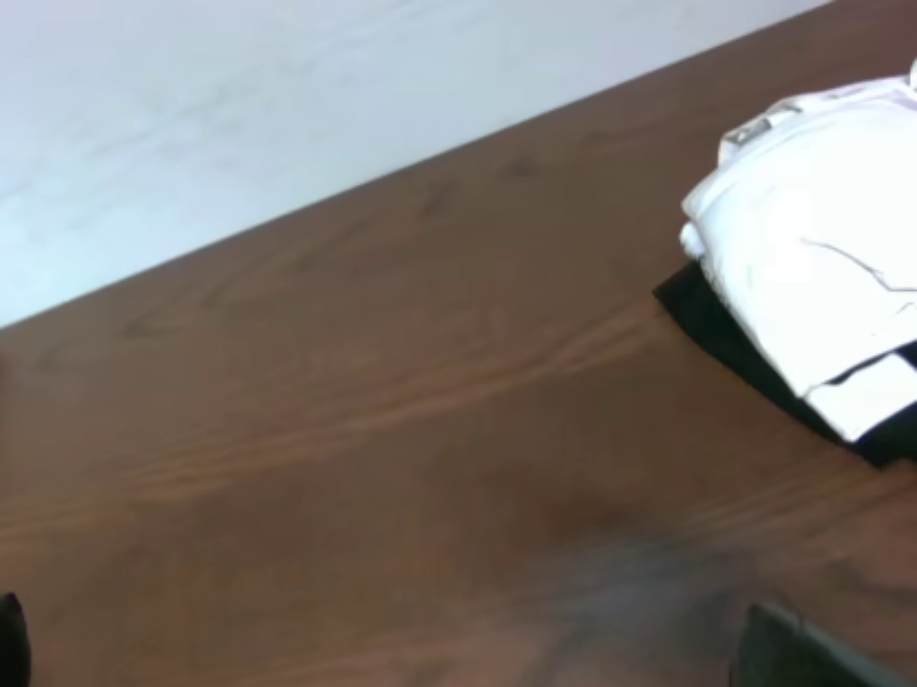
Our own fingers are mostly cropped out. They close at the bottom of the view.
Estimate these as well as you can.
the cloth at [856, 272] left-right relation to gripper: Right.
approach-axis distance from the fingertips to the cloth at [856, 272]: 10.3 in.
